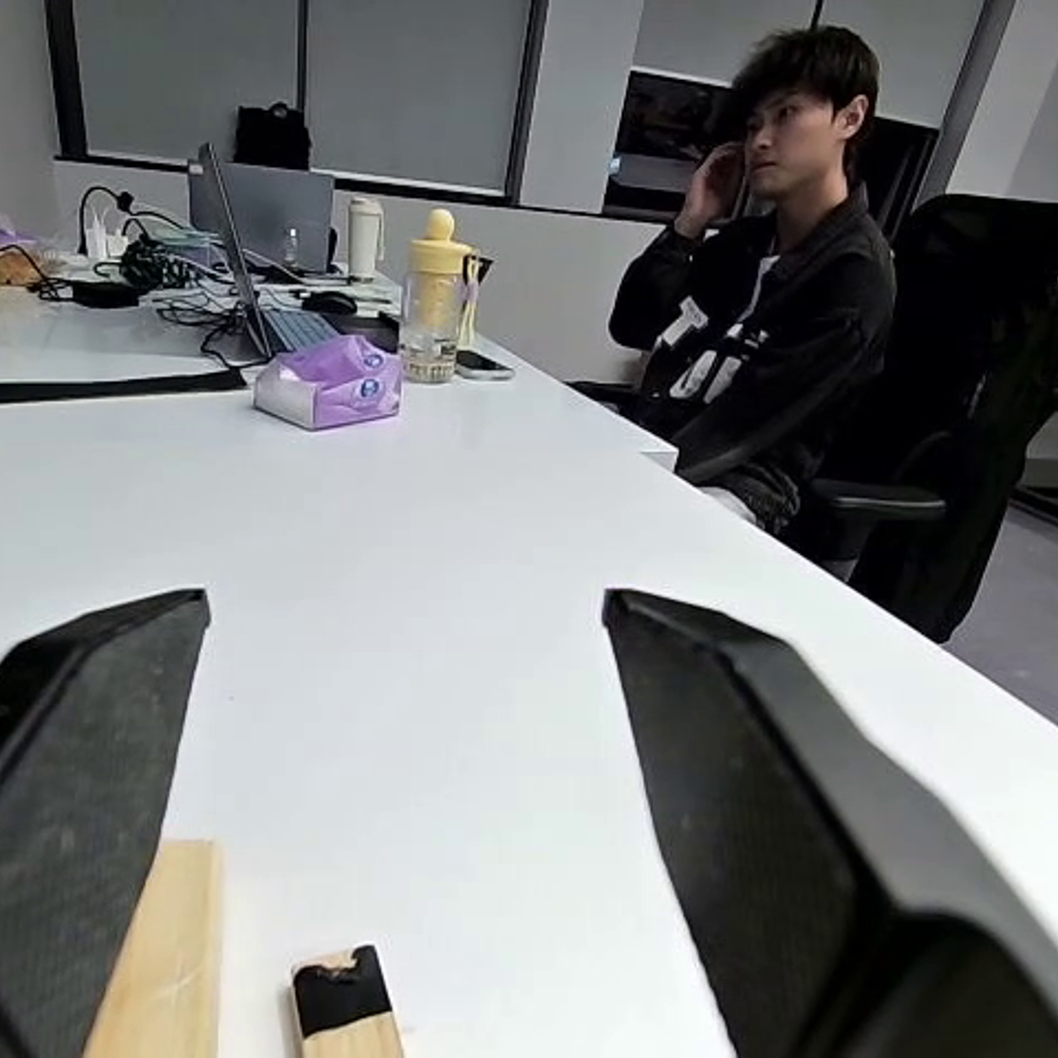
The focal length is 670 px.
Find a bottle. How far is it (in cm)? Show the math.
Position in the image: (433, 298)
Endpoints: (403, 292), (464, 301)
Size in the image = √((464 − 403)² + (301 − 292)²) = 62 px
Physical size ≈ 7.1 cm
Distance from the camera = focal length × physical size ÷ size in the image = 670 × 7.1 ÷ 62 = 76.7 cm
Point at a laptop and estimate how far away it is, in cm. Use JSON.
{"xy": [281, 336], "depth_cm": 88.9}
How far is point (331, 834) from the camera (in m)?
0.23
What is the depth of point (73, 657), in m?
0.07
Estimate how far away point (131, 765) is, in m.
0.08
